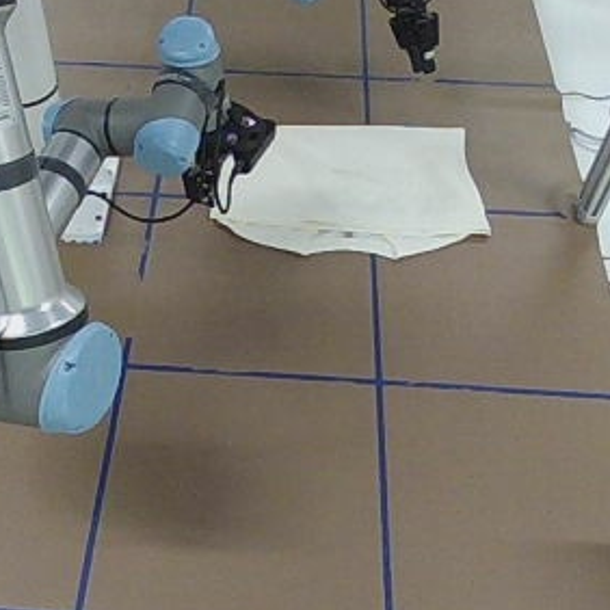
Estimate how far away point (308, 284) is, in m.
1.356
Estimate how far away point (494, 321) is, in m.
1.313
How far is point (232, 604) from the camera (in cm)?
103.3
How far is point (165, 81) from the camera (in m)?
1.011
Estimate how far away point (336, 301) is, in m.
1.336
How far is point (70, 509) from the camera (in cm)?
111.3
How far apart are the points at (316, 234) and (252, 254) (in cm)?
12.3
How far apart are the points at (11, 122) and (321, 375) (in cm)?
67.7
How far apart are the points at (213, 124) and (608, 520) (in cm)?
77.7
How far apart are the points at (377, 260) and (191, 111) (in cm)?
51.0
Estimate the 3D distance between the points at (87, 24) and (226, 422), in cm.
111.3
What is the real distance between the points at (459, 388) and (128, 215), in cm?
65.8
